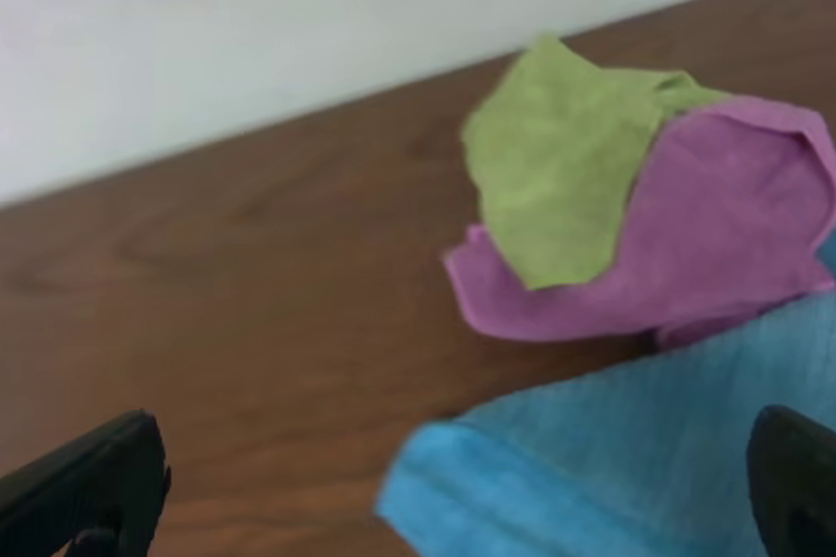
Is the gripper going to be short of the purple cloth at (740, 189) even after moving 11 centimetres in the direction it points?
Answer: Yes.
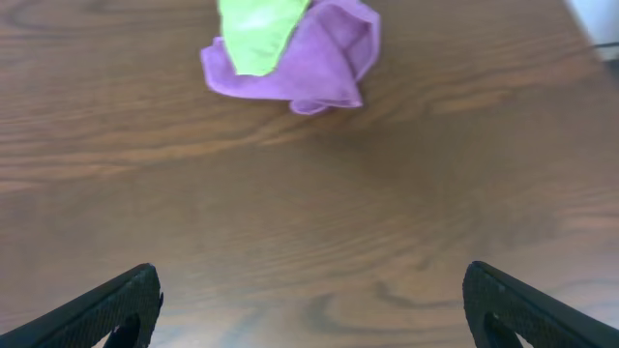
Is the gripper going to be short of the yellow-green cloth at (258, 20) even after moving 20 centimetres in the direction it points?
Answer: Yes.
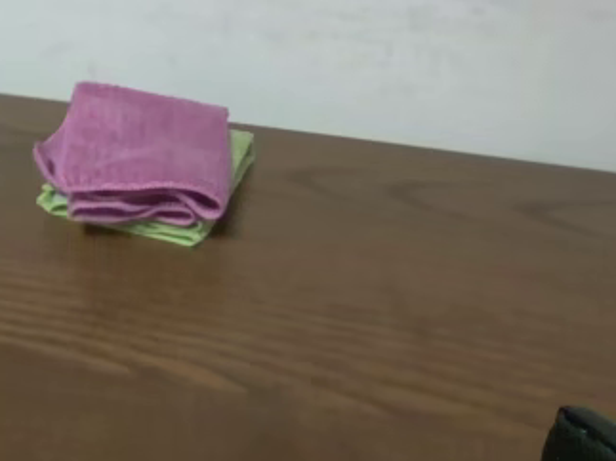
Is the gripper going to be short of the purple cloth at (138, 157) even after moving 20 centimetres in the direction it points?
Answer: Yes.
